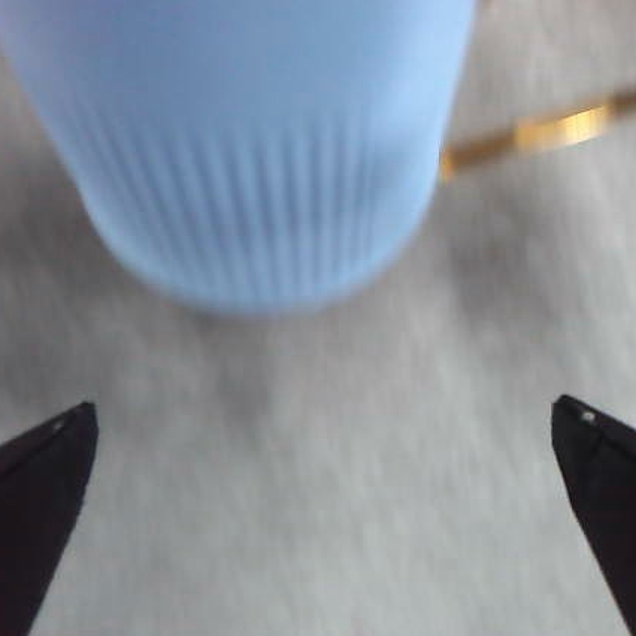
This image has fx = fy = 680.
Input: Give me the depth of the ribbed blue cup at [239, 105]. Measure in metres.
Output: 0.092 metres
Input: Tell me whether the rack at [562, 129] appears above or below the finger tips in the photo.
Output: above
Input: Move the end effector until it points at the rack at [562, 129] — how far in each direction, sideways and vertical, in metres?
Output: 0.071 metres to the right / 0.044 metres up
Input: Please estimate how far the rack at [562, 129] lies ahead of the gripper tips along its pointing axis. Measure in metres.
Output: 0.094 metres
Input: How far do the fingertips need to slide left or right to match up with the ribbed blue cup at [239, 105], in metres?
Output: 0.012 metres to the left
